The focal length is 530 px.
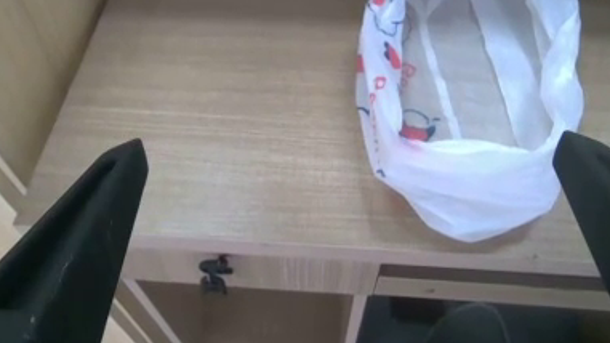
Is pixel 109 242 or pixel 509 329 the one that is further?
pixel 509 329

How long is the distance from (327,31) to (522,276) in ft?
1.060

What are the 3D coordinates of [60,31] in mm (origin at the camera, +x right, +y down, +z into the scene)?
(-251, -143, 533)

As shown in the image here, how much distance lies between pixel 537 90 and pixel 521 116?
3.7cm

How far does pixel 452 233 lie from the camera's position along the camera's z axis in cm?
41.3

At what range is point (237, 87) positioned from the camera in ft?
1.740

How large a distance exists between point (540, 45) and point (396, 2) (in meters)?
0.154

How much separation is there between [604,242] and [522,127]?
425 millimetres

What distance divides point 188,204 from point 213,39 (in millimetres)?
207

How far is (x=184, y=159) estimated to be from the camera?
1.573 ft

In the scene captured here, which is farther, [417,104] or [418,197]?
[417,104]

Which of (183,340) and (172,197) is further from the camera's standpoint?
(183,340)

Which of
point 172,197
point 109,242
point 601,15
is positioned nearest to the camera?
point 109,242

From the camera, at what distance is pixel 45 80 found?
0.519 metres

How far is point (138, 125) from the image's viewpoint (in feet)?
1.639

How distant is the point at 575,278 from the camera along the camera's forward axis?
1.622 feet

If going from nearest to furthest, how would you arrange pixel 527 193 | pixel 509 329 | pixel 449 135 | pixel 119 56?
pixel 527 193 → pixel 449 135 → pixel 119 56 → pixel 509 329

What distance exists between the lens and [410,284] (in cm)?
53.9

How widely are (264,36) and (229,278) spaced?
0.261m

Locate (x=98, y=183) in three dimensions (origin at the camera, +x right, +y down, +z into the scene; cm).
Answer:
(-4.4, 0.3, 11.1)

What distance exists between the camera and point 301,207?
0.455 meters

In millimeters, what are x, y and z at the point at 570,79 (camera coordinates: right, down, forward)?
(242, -84, 482)

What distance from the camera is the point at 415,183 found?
403 mm
